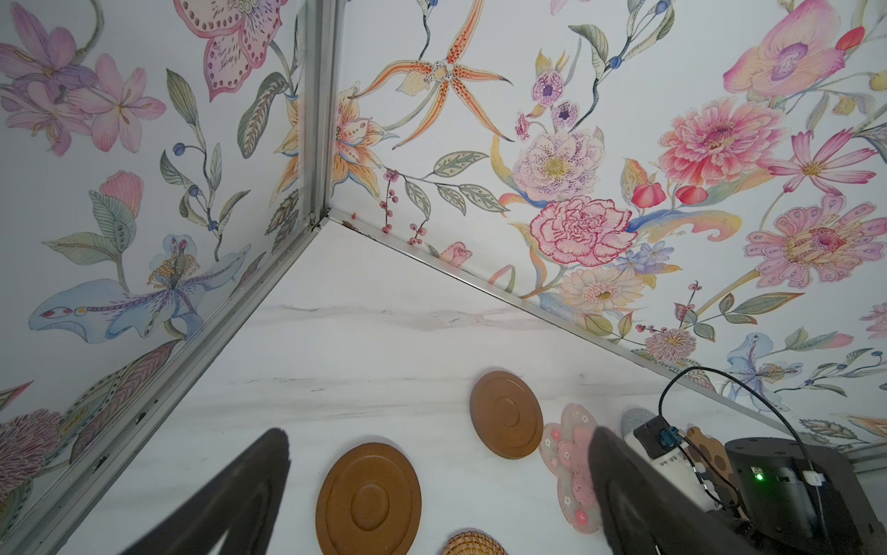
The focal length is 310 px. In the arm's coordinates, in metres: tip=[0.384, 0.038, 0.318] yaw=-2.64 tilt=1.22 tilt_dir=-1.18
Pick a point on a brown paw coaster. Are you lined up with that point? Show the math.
Brown paw coaster: at (371, 498)
Spot straight below the gripper: (342, 536)
Offset right in the picture ≈ 0.024 m
Offset up in the picture ≈ 0.030 m
Picture right, in the arm's axes = (cos(yaw), sin(yaw)) = (cos(-2.64), sin(-2.64)) = (-0.877, -0.481)
Picture up, in the arm's axes = (-sin(yaw), cos(yaw)) = (0.481, -0.877)
Move = offset right × picture right + offset up × picture up = 0.024 × (-0.877, -0.481) + 0.030 × (0.481, -0.877) = (-0.007, -0.038) m
Target = tip + move = (0.384, 0.038) + (-0.007, -0.038) = (0.377, 0.000) m
Distance to move = √((-0.007)² + (-0.038)²) = 0.039 m
Lined up (within 0.02 m)? 0.039 ≥ 0.02, so no
